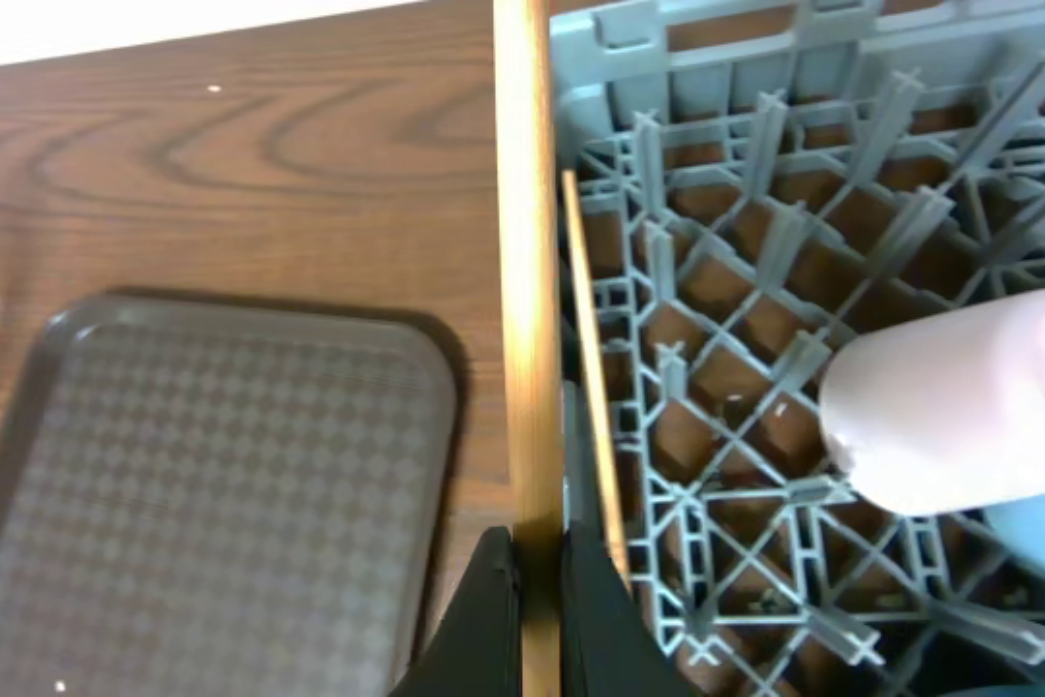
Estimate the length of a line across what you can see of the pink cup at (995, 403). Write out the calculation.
Actual span ≈ 6.2 cm
Opposite edges: (975, 304), (1016, 500)
Span in pixels = √((1016 - 975)² + (500 - 304)²) = 200 px
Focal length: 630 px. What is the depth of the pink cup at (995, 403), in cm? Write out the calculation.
Depth = focal length · actual span / span in pixels = 630 · 6.2 / 200 = 19.5 cm
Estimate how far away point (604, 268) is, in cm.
35.5
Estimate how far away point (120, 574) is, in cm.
36.8
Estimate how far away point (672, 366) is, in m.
0.26
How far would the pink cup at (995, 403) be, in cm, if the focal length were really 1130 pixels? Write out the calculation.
Depth = focal length · actual span / span in pixels = 1130 · 6.2 / 200 = 35.0 cm
